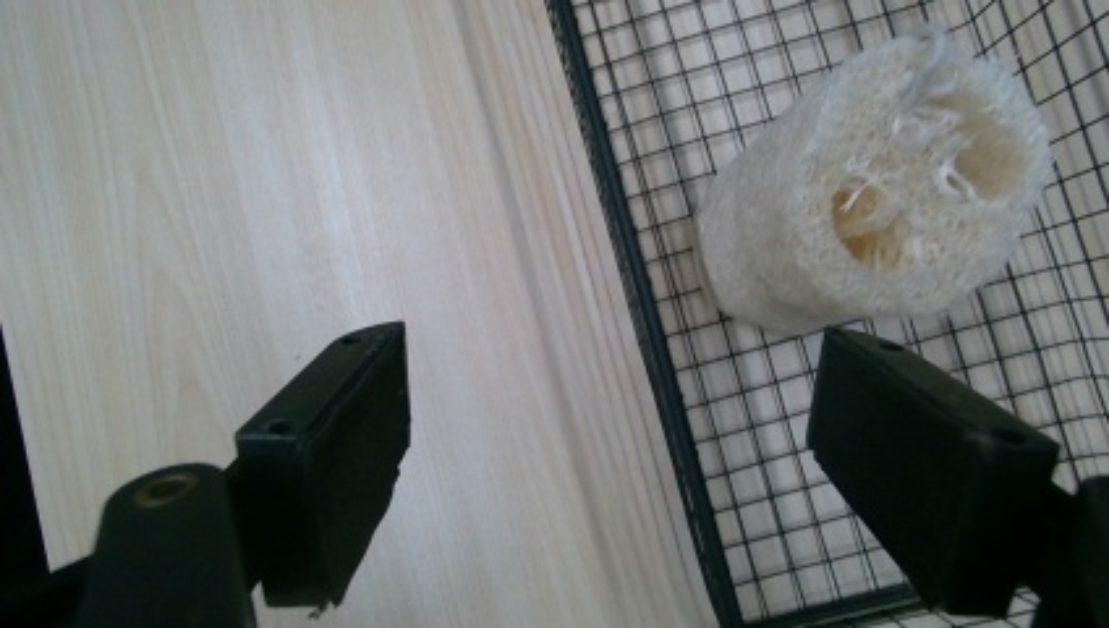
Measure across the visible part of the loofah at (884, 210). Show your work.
True size: about 5.9 cm
Endpoints: (793, 106), (962, 299)
Apparent size = sqrt((962 - 793)^2 + (299 - 106)^2) = 257 px
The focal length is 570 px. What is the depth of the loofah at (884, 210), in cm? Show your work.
Depth = focal length * true size / apparent size = 570 * 5.9 / 257 = 13.1 cm
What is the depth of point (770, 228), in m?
0.136
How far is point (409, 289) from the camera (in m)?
0.216
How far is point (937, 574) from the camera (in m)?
0.068
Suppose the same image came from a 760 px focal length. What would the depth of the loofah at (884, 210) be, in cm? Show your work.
Depth = focal length * true size / apparent size = 760 * 5.9 / 257 = 17.4 cm
